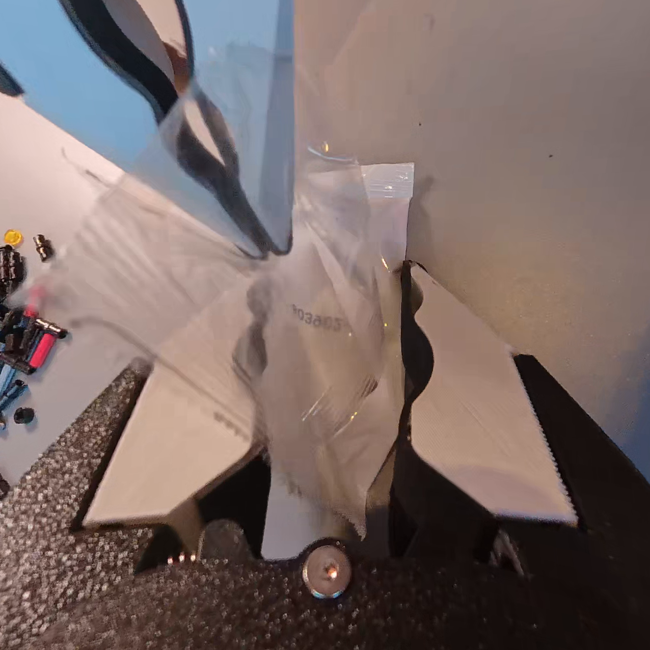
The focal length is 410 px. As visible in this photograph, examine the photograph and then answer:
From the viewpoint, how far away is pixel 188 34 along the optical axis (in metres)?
0.081

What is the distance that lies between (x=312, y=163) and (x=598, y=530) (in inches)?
5.54

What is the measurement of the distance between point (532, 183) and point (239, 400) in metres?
0.130

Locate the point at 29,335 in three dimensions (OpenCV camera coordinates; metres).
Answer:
(-0.140, 0.004, 0.200)

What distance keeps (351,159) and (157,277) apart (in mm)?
116

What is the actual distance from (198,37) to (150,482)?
8.4cm

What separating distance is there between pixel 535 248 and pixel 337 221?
70mm

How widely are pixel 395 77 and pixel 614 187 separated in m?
0.098

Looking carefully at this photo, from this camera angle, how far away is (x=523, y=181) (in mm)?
147

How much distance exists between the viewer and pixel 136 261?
0.081 m

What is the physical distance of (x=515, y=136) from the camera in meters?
0.151

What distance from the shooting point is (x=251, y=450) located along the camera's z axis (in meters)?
0.074

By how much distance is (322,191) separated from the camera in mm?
139

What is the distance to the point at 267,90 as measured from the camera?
0.287 ft

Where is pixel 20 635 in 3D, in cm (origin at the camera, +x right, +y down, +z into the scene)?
(-3.7, 3.7, 5.2)

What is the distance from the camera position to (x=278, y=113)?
0.302ft

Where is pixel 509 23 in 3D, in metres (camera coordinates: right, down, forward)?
(0.076, -0.124, 0.161)

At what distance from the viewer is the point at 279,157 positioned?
99mm
